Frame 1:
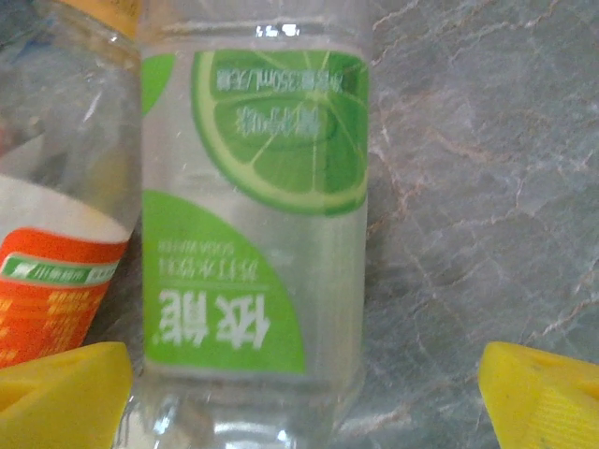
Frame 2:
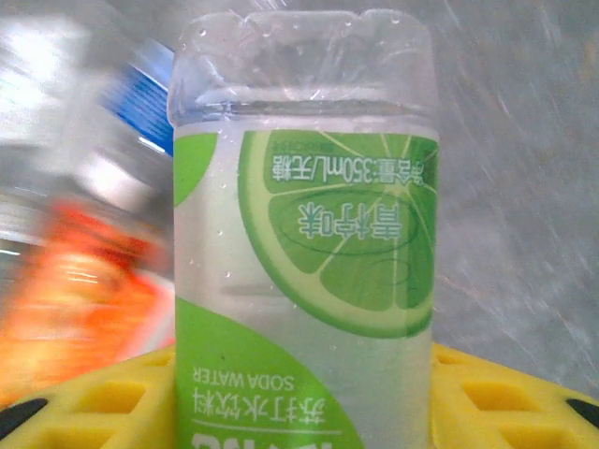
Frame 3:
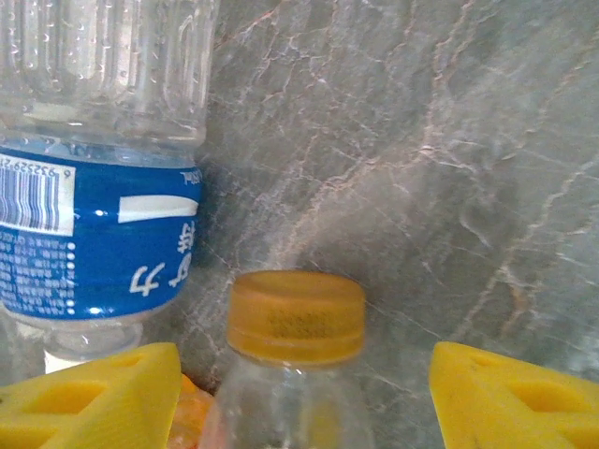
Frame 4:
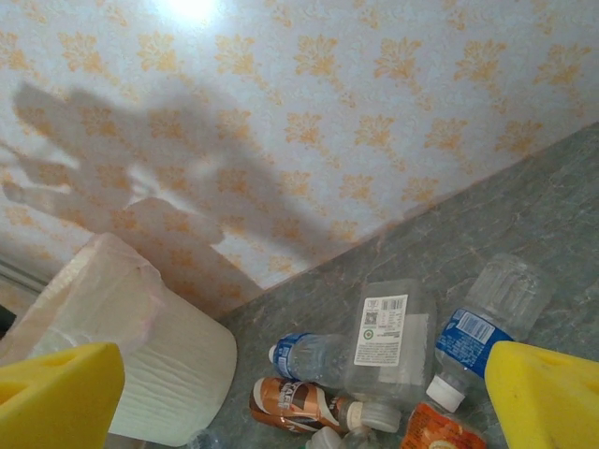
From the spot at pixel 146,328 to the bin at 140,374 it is 69 mm.
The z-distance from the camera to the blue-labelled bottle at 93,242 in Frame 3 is 100 mm.
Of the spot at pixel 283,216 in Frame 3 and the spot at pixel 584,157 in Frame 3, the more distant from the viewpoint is the spot at pixel 283,216 in Frame 3.
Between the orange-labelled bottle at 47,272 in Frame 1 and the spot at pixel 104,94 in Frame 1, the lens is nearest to the orange-labelled bottle at 47,272 in Frame 1.
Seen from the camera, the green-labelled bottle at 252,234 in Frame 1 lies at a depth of 82 mm.
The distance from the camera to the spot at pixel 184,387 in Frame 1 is 88 mm.
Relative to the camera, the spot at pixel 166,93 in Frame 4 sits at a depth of 468 mm.
